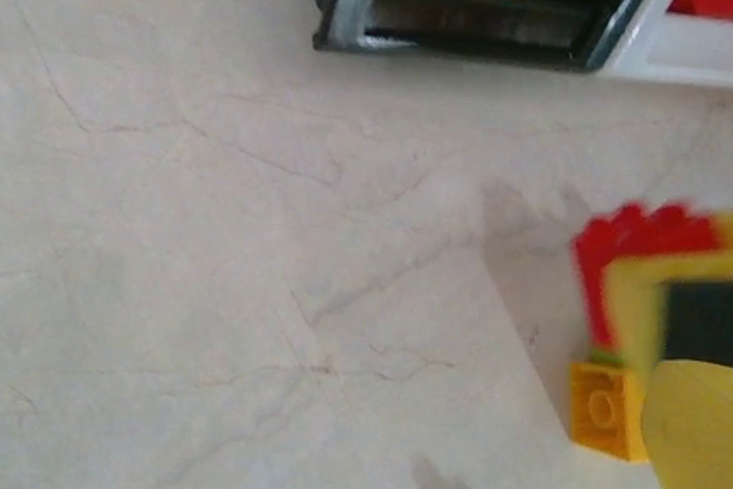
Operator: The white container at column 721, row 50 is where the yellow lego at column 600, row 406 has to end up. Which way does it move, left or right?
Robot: right
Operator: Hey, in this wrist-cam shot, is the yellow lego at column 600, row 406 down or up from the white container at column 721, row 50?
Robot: down
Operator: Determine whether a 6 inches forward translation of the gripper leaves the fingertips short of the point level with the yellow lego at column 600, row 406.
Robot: No
